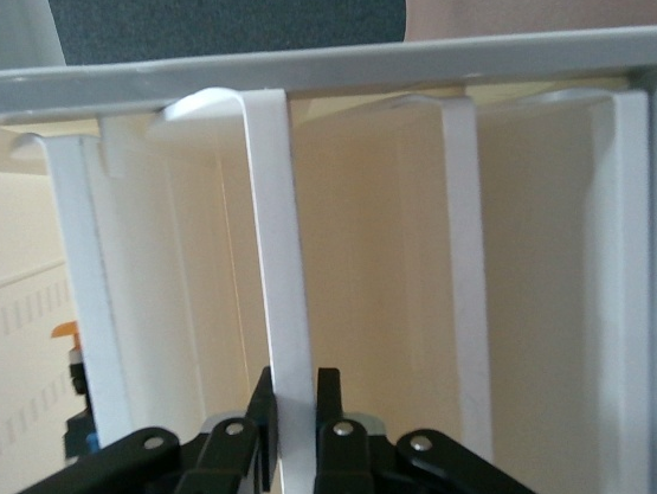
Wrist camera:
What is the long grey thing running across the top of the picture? A grey bar or frame edge
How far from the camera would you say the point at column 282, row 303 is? 5.5 in.
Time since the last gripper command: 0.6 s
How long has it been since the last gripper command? 0.6 s
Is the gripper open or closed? Slightly open, around a white edge
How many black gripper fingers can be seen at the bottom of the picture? Two
